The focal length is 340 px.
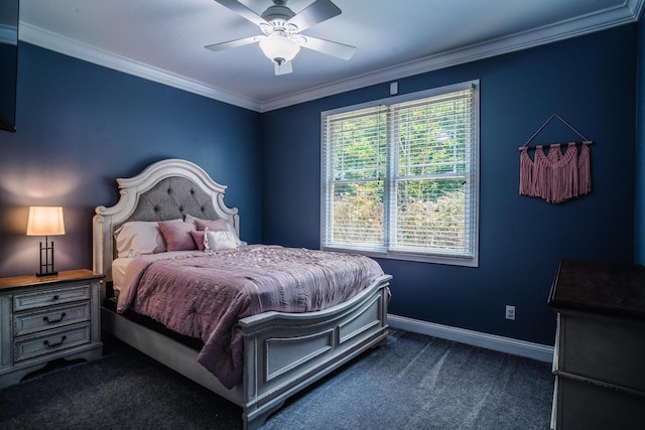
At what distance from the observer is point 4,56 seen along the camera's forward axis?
1.49 meters

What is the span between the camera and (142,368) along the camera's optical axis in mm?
2541

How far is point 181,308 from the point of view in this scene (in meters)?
2.17

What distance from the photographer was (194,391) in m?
2.22

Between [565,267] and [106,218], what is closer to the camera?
[565,267]

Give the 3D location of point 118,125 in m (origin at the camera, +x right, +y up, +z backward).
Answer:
(-1.99, 0.87, -3.32)

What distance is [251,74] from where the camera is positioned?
3672mm

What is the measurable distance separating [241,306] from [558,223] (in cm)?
248

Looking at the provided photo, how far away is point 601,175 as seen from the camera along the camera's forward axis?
2516 mm

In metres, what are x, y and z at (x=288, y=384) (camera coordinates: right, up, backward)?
(-0.20, -1.02, -2.05)

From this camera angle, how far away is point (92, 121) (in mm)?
3143

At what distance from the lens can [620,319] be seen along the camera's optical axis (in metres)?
1.03

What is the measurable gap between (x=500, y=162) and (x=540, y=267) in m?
0.92

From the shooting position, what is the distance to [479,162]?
9.93 feet

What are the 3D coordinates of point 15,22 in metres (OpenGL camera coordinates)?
(-1.49, 0.93, -1.66)

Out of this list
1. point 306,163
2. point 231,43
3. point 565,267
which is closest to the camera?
point 565,267

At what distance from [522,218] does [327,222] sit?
206cm

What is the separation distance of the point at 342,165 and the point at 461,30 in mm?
1773

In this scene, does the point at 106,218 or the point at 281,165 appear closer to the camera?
the point at 106,218

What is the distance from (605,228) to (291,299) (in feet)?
7.68

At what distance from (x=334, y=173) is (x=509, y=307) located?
2.26 m

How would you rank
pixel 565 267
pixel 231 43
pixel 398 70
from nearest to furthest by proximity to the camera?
pixel 565 267 < pixel 231 43 < pixel 398 70

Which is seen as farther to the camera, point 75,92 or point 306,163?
point 306,163
